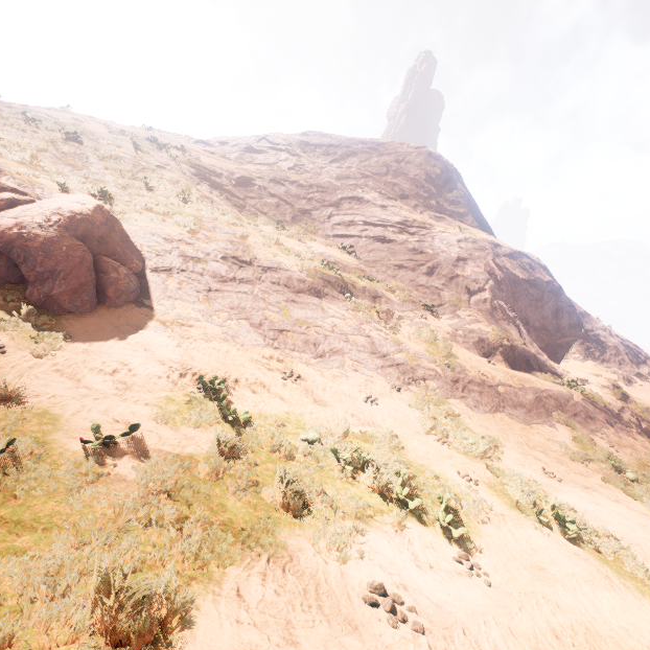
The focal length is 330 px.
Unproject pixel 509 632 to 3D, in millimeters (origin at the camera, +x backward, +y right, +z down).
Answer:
(-4320, 2391, 3986)

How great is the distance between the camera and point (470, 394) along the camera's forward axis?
43.9 feet

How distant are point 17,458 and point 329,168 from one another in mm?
33500

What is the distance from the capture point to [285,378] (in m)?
9.99

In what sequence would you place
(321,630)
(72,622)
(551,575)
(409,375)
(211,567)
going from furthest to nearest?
(409,375)
(551,575)
(211,567)
(321,630)
(72,622)

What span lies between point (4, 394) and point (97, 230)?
5.89 m

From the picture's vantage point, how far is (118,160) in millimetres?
17294

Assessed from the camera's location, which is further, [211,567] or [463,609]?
[463,609]

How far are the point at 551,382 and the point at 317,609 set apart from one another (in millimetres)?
17728

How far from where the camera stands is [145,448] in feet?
18.5

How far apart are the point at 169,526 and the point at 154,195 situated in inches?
635

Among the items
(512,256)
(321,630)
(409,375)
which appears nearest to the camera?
(321,630)

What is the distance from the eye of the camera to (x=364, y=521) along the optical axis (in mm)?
5284

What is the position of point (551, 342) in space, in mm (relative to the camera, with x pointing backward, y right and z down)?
(-25474, 17252, 1306)

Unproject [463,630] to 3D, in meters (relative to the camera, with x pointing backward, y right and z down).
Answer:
(-4.07, 1.69, 3.73)

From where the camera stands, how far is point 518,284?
25237 millimetres

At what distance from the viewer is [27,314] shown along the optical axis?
312 inches

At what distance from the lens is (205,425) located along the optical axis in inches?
268

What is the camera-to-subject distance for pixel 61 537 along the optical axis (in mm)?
3286

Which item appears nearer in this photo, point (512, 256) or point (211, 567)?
point (211, 567)

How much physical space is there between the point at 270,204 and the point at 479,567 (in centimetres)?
2433

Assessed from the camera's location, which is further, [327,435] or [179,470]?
[327,435]

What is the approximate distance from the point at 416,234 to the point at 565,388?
572 inches
